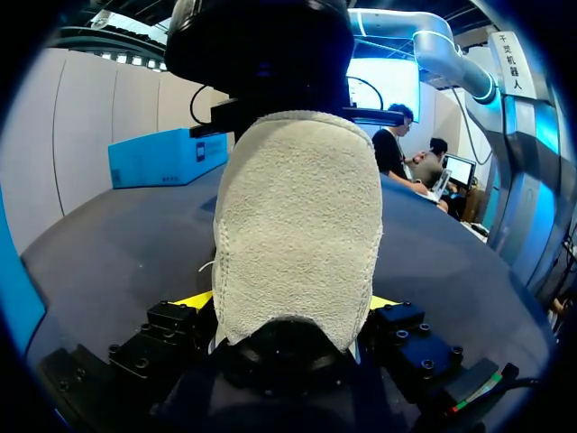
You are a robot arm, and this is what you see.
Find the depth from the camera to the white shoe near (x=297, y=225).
roughly 0.069 metres
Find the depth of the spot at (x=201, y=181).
roughly 0.444 metres
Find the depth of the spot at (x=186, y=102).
roughly 1.980 metres
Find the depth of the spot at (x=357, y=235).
roughly 0.070 metres
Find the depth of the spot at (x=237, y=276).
roughly 0.072 metres
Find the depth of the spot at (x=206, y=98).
roughly 2.160 metres
